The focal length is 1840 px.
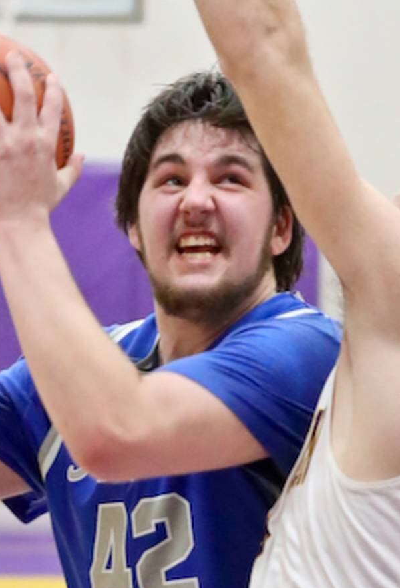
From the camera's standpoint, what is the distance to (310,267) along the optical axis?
1600 cm

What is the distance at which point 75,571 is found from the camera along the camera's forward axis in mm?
2799

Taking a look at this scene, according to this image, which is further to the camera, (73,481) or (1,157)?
(73,481)

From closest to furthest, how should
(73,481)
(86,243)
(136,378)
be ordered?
(136,378)
(73,481)
(86,243)

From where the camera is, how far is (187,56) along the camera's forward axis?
17048 mm

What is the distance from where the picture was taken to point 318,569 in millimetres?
2330

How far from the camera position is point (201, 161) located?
108 inches

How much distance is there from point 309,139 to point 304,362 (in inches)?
16.4

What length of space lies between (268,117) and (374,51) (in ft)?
50.3

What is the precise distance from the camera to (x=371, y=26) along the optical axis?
1739 centimetres

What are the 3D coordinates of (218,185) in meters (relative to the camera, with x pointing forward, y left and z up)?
(2.73, -0.03, 0.16)

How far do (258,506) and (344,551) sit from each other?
350mm

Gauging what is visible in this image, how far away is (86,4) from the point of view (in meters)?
16.2

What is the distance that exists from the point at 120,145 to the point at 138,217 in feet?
46.3

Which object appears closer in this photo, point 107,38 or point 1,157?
point 1,157

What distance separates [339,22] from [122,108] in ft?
7.29

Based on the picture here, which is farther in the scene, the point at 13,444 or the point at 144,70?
the point at 144,70

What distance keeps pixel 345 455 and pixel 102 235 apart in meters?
13.6

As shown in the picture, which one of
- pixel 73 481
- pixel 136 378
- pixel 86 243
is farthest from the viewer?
pixel 86 243

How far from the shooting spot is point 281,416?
8.10ft

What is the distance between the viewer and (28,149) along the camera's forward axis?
239 centimetres

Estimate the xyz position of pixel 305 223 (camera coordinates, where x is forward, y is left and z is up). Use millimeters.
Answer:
(2315, -132, 89)

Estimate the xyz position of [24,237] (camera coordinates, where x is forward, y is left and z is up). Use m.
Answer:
(2.33, 0.22, 0.07)
